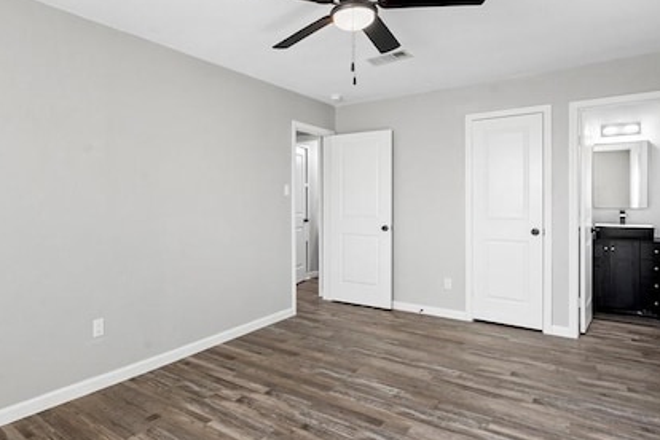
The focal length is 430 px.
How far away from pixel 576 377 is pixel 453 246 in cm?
178

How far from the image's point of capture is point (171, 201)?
3334mm

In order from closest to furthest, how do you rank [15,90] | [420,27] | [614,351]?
1. [15,90]
2. [420,27]
3. [614,351]

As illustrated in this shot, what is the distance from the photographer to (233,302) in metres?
4.01

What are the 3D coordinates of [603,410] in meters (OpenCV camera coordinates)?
(1.63, 1.15, 2.91)

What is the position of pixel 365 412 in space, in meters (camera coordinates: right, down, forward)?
(0.19, 1.16, 2.70)

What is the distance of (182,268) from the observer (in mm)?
3449

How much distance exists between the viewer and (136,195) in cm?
305

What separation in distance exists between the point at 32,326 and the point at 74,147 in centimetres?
116

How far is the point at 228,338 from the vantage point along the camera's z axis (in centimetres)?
393

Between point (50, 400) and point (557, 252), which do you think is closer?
point (50, 400)

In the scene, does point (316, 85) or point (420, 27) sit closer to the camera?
point (420, 27)

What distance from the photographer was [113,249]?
9.51ft

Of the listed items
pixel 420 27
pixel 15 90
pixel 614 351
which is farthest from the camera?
pixel 614 351

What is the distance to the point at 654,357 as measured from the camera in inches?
154

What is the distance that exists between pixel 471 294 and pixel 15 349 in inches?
164

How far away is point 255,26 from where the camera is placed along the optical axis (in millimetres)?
2957

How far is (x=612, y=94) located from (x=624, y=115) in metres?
1.93

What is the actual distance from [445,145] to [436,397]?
282 cm

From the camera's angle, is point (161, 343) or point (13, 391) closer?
point (13, 391)

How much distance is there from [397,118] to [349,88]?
29.7 inches

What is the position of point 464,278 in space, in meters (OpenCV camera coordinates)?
(1.40, 0.61, 4.86)

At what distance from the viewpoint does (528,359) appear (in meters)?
3.75
